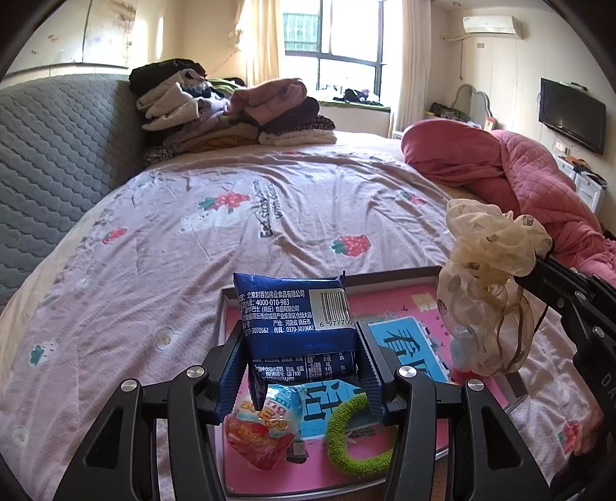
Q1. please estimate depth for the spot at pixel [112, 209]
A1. 47.8cm

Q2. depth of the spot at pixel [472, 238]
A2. 8.9cm

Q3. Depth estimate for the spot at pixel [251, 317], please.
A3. 10.2cm

